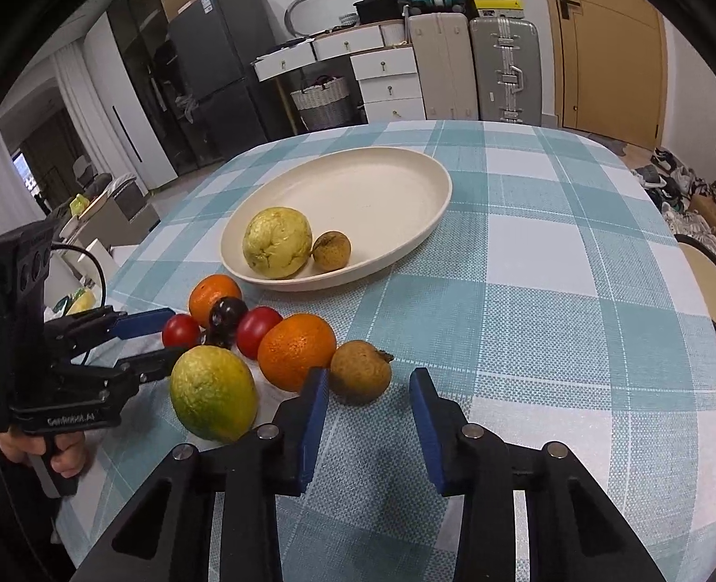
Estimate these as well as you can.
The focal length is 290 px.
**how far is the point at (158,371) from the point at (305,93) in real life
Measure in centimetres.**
211.2 centimetres

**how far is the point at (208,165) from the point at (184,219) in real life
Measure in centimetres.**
274.4 centimetres

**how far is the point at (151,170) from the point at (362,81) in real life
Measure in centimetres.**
273.2 centimetres

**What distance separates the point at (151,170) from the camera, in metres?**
2.613 metres

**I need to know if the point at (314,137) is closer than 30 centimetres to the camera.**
No

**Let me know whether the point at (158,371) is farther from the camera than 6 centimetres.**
Yes

